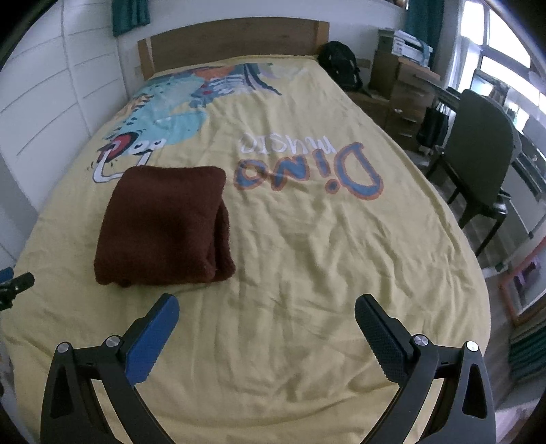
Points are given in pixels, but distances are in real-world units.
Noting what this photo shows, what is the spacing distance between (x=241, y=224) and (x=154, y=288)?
7.71 inches

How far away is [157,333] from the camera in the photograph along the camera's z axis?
8.2cm

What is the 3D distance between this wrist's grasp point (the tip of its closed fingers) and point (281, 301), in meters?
0.185

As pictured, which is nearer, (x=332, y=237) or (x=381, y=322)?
(x=381, y=322)

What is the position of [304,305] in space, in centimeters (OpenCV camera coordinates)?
(5.3, 10.7, 29.7)

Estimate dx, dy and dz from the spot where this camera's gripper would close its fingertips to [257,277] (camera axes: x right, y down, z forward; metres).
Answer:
(-0.019, 0.033, 0.195)

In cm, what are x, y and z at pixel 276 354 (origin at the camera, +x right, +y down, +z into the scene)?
(1.0, 16.8, 25.9)

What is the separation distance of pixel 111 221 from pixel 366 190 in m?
0.526

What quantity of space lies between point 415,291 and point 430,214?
0.228 meters

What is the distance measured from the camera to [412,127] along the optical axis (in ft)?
4.508

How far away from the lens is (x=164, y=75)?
1128 millimetres

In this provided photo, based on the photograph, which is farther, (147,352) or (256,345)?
(256,345)

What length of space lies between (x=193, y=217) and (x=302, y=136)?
18.27 inches

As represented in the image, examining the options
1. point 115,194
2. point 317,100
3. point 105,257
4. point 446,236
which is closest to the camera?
point 105,257

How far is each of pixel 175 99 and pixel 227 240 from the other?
103.1cm

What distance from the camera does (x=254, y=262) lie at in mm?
340

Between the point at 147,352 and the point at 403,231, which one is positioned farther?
the point at 403,231

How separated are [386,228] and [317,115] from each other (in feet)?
1.859

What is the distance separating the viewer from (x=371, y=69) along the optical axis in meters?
1.327

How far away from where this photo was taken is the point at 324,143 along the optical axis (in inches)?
22.45

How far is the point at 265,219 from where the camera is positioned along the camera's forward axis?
0.392m

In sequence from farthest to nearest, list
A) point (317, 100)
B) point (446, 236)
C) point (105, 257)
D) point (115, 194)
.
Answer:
point (317, 100) > point (446, 236) > point (115, 194) > point (105, 257)

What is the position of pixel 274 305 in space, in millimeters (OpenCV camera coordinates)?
(9, 106, 299)

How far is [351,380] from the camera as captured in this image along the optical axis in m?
0.232

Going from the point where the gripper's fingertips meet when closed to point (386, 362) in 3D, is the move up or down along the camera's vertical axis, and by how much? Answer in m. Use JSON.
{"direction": "down", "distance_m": 0.018}

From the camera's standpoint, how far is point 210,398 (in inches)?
8.63

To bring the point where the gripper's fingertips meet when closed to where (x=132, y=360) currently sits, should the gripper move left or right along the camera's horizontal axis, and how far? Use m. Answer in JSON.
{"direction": "left", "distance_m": 0.052}
